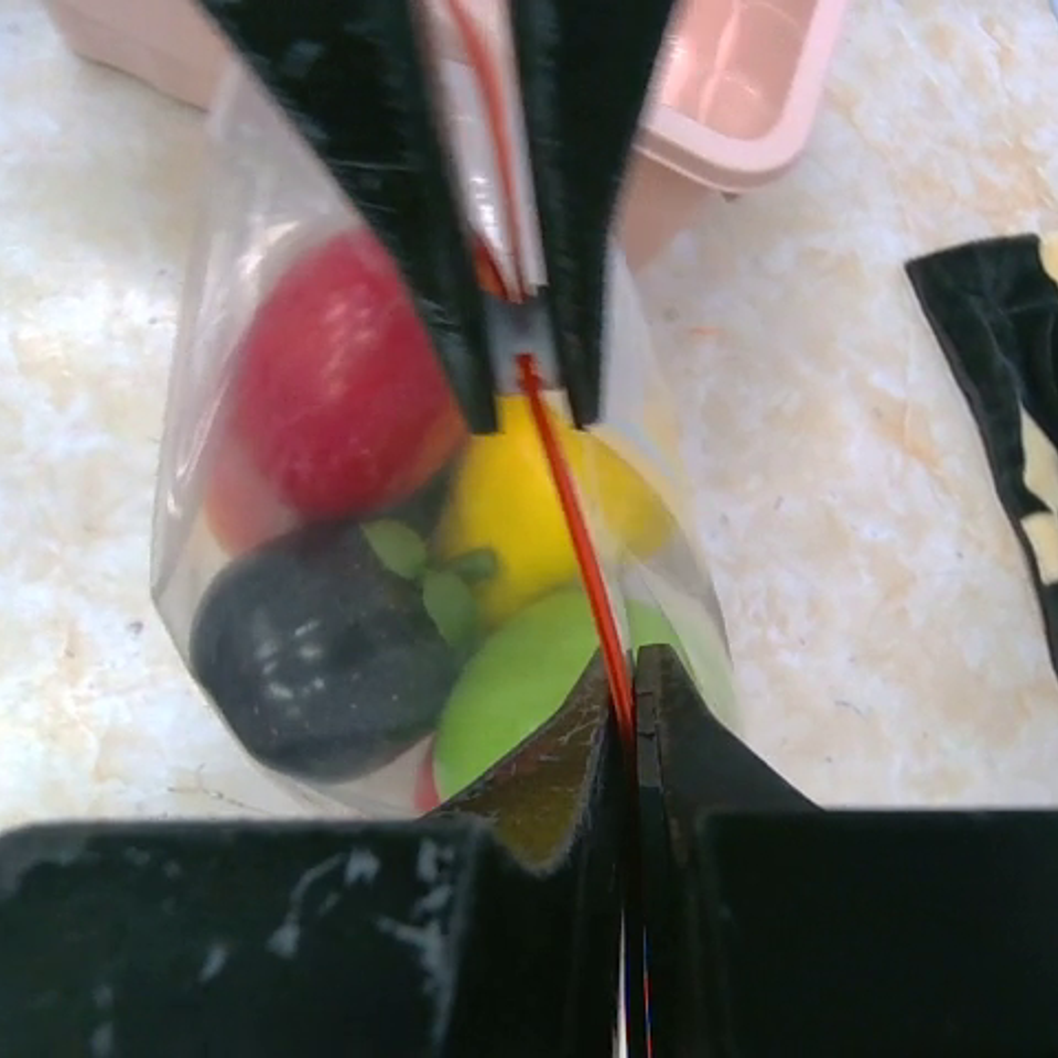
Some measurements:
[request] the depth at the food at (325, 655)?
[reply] That's 194 millimeters.
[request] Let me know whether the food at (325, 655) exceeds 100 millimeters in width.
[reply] nope
